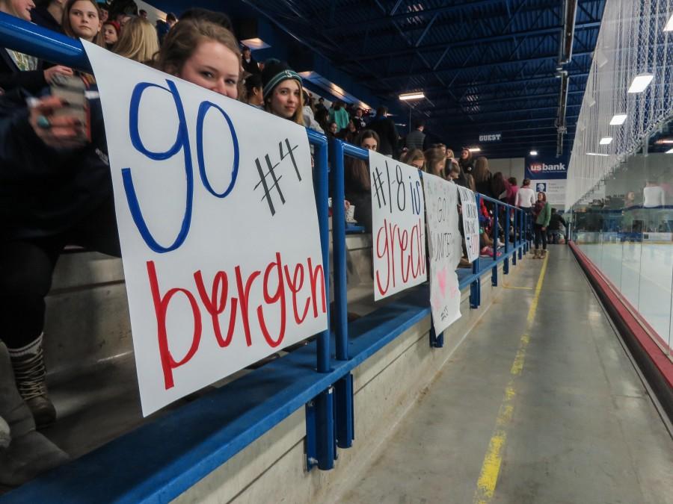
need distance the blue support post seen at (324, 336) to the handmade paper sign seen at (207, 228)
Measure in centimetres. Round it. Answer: 56 centimetres
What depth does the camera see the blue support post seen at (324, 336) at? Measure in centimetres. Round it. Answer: 141 centimetres
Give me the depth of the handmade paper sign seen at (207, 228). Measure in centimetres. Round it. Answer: 97 centimetres
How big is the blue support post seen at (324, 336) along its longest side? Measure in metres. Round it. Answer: 0.94 metres
